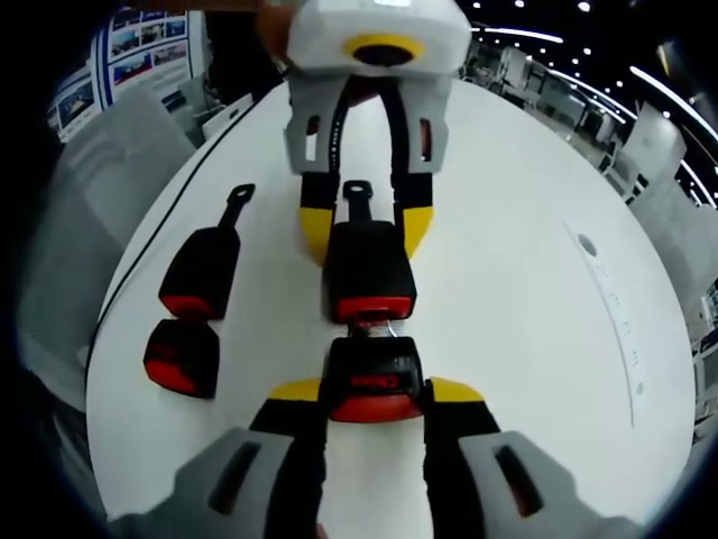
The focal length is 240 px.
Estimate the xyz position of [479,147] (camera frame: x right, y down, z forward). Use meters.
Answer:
(0.194, -0.219, 0.334)

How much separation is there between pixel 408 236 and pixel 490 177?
0.213 m

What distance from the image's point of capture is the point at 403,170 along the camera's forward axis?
131mm

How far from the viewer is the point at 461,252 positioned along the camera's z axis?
191 millimetres

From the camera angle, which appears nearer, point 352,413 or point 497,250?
point 352,413

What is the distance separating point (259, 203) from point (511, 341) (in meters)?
0.252

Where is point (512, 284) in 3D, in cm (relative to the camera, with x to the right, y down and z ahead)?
(12.4, 0.8, 17.6)

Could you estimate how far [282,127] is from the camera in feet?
1.072

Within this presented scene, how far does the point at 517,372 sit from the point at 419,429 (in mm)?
83

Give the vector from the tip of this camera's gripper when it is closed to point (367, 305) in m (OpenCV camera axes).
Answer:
(-0.004, -0.045, 0.005)

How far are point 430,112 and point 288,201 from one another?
15.4cm

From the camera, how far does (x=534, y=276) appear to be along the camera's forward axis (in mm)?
184

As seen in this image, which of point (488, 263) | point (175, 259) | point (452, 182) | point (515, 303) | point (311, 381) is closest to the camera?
point (311, 381)

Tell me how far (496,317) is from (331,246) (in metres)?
0.131

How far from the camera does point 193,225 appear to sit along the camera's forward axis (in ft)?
0.631

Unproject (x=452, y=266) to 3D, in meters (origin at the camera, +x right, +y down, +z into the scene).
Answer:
(0.069, -0.007, 0.182)

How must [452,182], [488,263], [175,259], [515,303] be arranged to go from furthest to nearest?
[452,182]
[488,263]
[515,303]
[175,259]

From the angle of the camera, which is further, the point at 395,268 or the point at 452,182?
the point at 452,182

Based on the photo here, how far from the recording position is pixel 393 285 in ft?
0.433

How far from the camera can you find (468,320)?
6.17 inches

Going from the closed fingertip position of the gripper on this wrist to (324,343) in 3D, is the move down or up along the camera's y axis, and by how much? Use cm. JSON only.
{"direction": "up", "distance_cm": 1.9}

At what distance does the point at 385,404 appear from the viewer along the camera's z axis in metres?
0.100

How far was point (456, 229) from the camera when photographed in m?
0.206

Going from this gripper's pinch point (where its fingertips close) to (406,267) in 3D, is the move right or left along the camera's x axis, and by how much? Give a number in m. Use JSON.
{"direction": "right", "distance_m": 0.020}

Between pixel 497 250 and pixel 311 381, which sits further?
pixel 497 250

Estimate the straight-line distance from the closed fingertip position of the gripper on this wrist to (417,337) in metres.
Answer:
0.042

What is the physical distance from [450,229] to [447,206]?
0.115 feet
